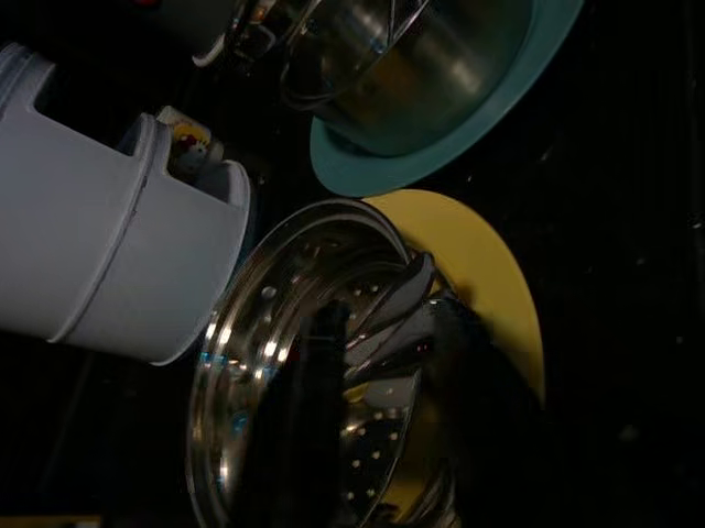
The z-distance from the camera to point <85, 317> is 35.0 centimetres.
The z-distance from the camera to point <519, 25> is 24.2 centimetres.
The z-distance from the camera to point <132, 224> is 35.1 centimetres.
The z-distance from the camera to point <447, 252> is 21.8 centimetres.
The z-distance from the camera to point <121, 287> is 35.3 centimetres.
